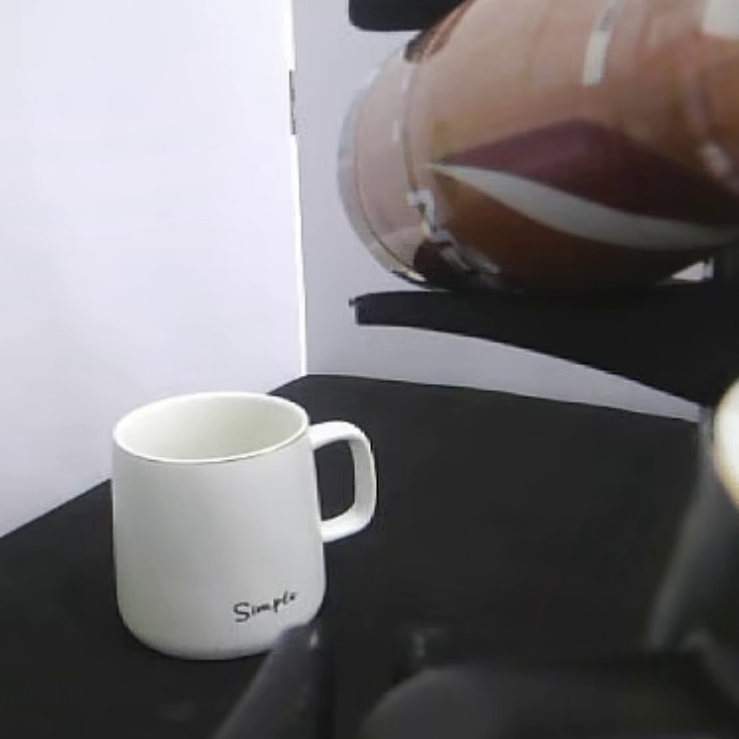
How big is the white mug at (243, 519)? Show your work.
Actual size ≈ 12.0 cm
Edge pixels: (243, 393), (243, 654)
Apparent size = 654 - 393 = 261 px
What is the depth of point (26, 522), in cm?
53.6
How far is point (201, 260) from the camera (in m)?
0.65
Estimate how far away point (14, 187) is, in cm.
50.0
